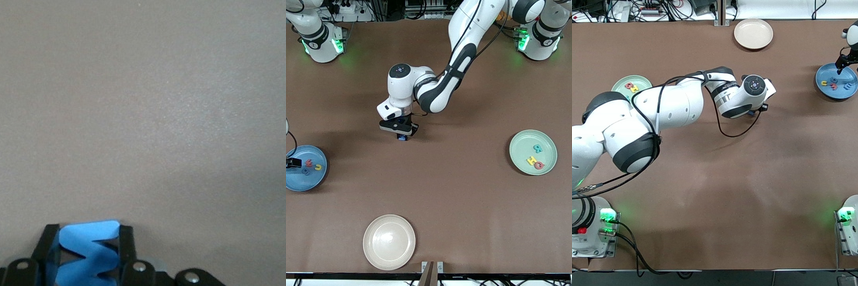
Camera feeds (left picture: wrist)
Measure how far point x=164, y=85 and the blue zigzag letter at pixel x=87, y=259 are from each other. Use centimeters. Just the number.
10.2
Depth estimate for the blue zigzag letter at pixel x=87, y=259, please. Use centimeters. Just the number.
14.7
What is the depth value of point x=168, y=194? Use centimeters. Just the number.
16.4
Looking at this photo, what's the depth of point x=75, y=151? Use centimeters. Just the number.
16.0
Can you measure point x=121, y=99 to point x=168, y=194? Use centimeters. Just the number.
5.8
